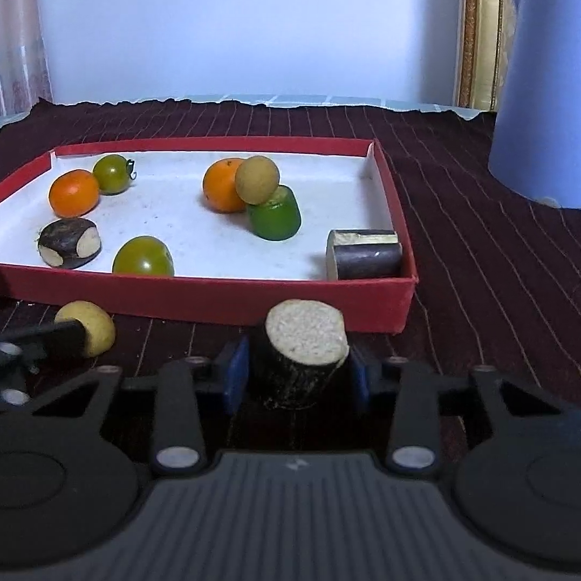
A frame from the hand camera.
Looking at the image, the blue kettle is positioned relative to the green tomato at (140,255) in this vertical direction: up.
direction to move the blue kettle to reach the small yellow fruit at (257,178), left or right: left
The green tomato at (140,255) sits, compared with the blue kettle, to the left in the photo.
